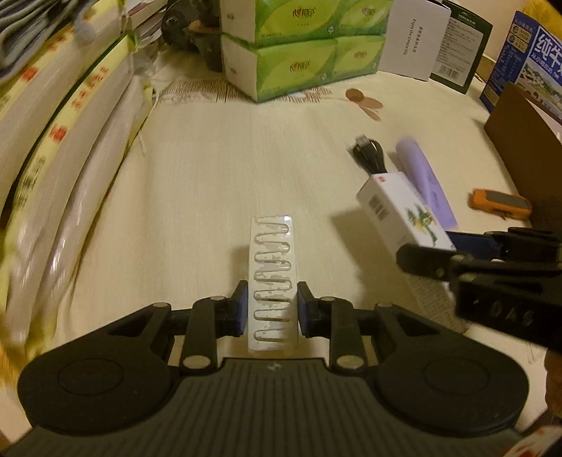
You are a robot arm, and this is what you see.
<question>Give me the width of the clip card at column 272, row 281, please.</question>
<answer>roughly 0.027 m</answer>
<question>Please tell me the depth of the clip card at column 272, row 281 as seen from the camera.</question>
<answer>It's about 0.141 m away.</answer>
